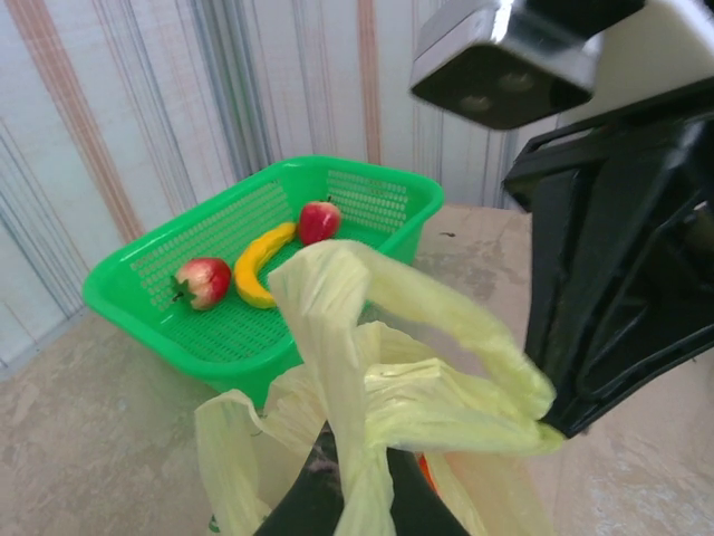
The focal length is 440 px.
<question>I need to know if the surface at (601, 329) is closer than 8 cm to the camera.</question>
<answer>No.</answer>
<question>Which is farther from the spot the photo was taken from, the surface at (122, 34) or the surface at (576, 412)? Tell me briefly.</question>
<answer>The surface at (122, 34) is the farther one.</answer>
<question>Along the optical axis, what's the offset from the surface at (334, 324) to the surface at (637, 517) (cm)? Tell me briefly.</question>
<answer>The gap is 22.1 cm.</answer>
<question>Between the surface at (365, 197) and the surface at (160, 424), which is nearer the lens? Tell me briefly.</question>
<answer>The surface at (160, 424) is closer to the camera.</answer>
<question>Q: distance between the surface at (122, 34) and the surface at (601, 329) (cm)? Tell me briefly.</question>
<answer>It's about 68.8 cm.</answer>
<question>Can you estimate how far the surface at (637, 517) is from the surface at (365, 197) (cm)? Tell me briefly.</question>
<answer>45.2 cm</answer>
